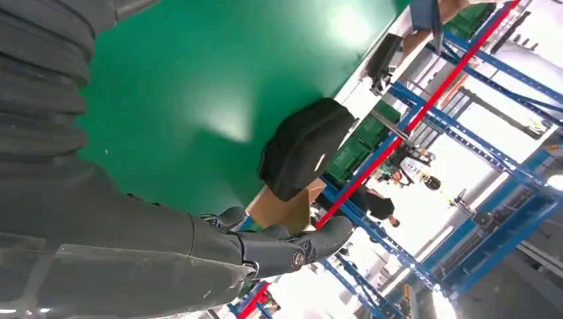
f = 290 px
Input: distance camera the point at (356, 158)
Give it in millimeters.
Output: 2691 mm.
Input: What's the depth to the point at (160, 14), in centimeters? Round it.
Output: 29 cm.
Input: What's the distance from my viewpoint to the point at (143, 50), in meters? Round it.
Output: 0.31 m.
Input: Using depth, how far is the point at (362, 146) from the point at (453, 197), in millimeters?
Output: 2198 mm.
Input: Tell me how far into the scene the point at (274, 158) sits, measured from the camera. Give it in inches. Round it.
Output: 29 in.
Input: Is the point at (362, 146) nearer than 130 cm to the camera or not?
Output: No.
